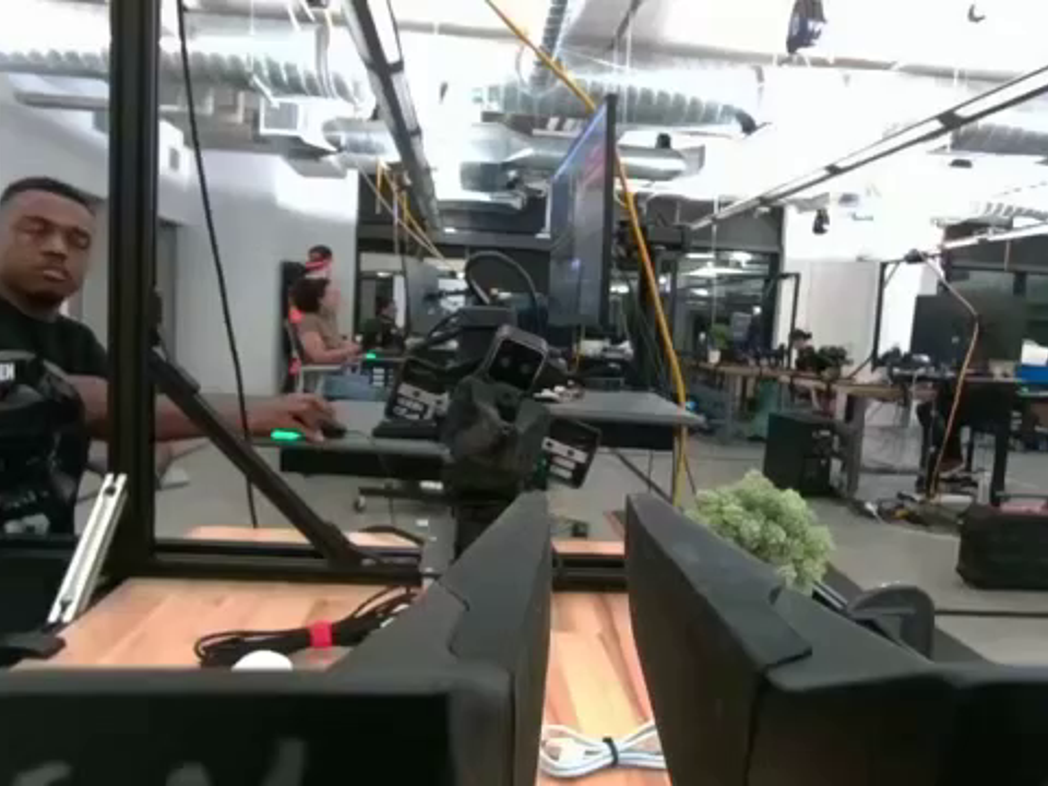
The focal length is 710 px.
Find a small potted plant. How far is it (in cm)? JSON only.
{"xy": [758, 514], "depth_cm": 66.8}
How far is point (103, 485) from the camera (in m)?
0.712
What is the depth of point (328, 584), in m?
0.743
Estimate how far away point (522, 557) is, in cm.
8.1
